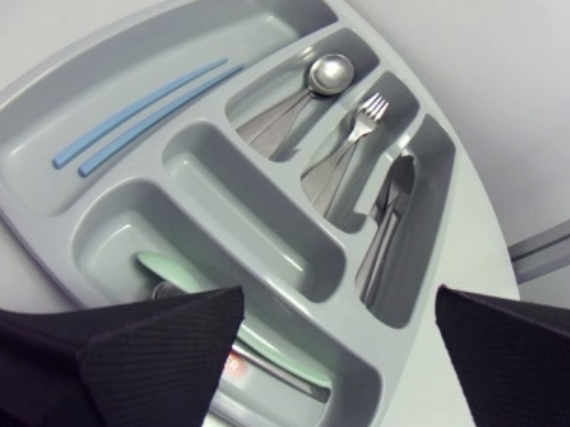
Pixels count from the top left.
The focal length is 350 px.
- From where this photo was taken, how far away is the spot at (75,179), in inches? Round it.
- approx. 7 in
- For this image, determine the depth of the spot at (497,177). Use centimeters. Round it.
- approx. 63 cm
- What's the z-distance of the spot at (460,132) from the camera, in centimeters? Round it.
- approx. 61 cm
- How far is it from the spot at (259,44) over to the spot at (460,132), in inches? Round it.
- approx. 19 in
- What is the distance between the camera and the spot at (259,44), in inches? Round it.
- approx. 13 in
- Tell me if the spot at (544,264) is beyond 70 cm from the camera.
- no
